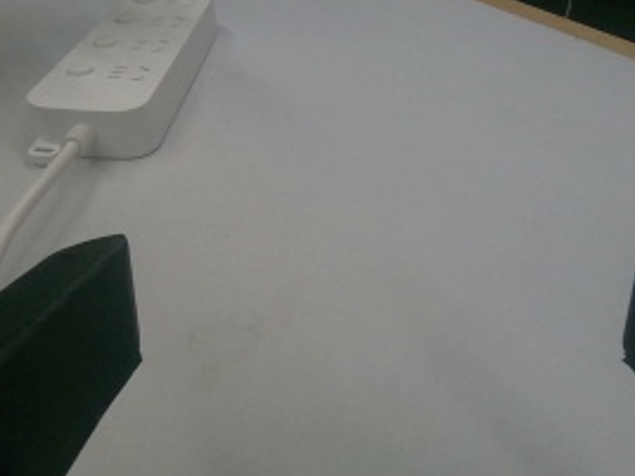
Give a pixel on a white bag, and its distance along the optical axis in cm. Not in view.
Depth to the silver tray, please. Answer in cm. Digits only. Silver tray not found.
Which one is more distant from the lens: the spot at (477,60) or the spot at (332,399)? spot at (477,60)
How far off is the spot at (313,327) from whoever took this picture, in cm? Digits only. 20.9
